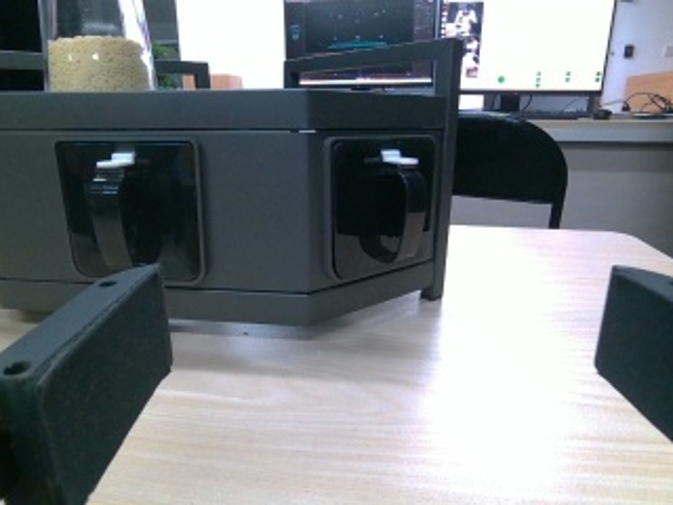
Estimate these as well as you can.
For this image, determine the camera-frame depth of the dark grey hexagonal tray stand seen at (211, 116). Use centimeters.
Roughly 23.7 centimeters from the viewpoint.
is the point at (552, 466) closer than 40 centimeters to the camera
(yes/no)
yes
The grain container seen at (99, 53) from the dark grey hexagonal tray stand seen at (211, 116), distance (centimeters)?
I get 8.8 centimeters.
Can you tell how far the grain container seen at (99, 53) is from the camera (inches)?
About 10.3 inches.
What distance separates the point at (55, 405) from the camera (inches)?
About 2.4 inches from the camera.
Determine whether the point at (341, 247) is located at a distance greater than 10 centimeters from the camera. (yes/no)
yes
